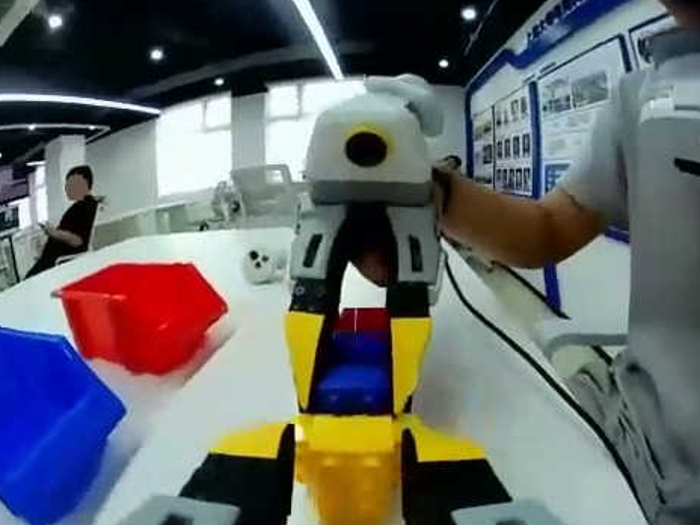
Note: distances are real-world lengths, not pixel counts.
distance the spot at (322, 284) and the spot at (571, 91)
228.1 centimeters
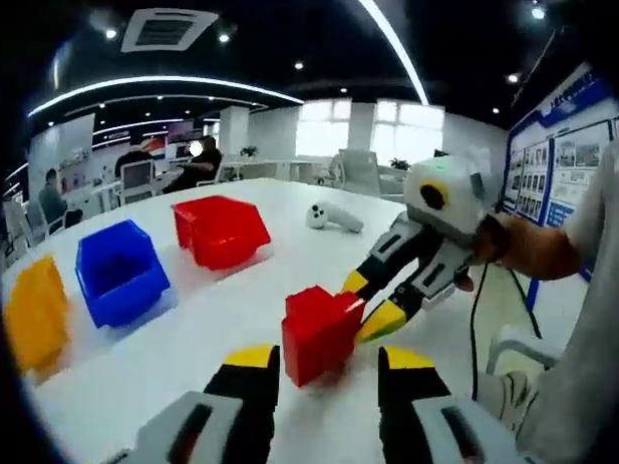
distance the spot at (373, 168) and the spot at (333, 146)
374.2 centimeters
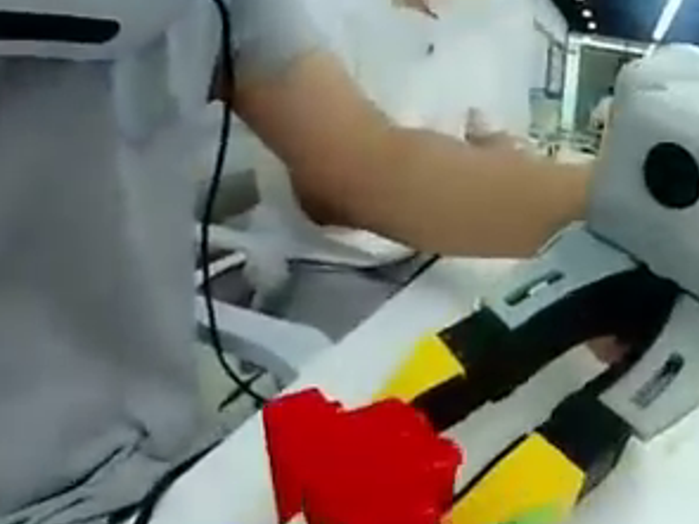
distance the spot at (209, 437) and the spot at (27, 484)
15.5 centimeters
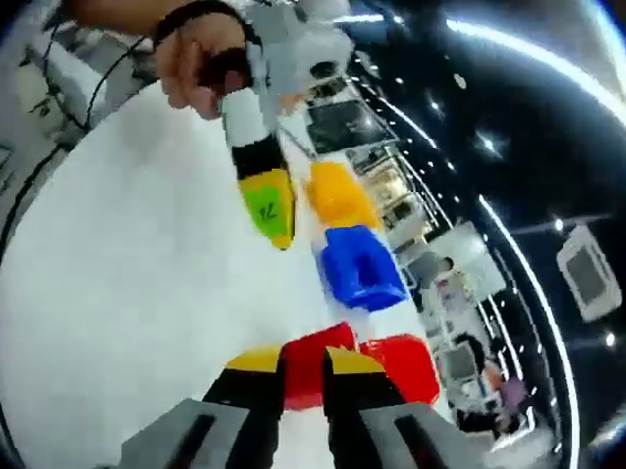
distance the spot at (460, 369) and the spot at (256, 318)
264.9 centimeters
